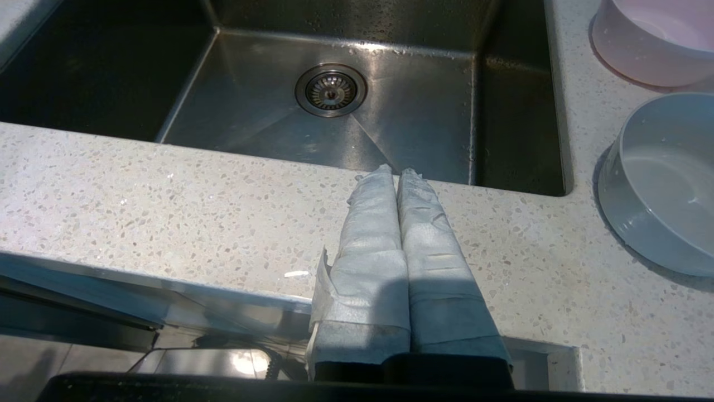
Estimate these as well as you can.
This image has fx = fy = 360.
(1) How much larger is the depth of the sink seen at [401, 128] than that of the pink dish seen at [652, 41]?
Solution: approximately 271 millimetres
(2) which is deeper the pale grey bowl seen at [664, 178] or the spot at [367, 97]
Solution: the spot at [367, 97]
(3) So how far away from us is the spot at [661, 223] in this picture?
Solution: approximately 186 millimetres
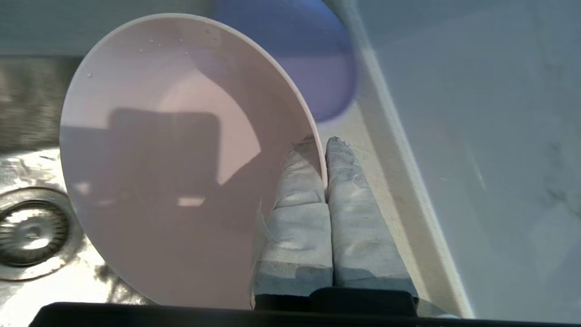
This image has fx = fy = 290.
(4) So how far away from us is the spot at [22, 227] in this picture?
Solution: approximately 384 millimetres
